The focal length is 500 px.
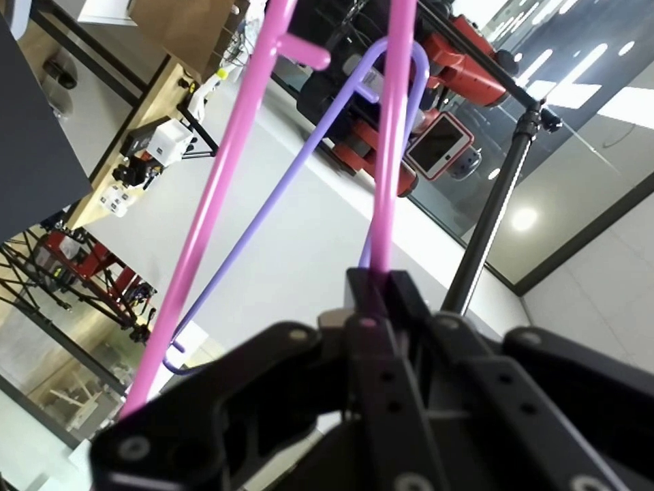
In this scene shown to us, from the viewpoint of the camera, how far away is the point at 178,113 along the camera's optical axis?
187.6 centimetres

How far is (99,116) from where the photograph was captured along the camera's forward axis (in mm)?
2201

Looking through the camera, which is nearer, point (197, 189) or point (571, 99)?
point (197, 189)

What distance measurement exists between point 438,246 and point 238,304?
3.626ft

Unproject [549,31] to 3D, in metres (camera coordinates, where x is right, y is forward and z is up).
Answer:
(1.670, 3.927, 1.615)

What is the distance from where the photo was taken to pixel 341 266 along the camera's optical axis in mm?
2275

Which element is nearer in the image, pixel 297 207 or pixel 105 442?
pixel 105 442

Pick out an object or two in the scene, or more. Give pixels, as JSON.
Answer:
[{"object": "pink hanger", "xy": [389, 164]}, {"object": "purple hanger", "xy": [268, 206]}]

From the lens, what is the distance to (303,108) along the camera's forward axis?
239.9 cm

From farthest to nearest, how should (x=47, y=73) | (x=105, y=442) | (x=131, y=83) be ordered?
(x=47, y=73)
(x=131, y=83)
(x=105, y=442)

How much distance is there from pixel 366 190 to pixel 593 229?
1.35 m

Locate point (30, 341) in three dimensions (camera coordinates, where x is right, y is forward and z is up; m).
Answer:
(-2.621, 4.236, -0.847)

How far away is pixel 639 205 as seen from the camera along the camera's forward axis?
9.149 feet

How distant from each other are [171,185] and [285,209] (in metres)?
0.55

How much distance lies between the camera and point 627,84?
380.9 centimetres

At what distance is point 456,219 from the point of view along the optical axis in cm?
392.7

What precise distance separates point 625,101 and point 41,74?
12.018 ft

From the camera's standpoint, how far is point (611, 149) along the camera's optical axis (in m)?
3.35
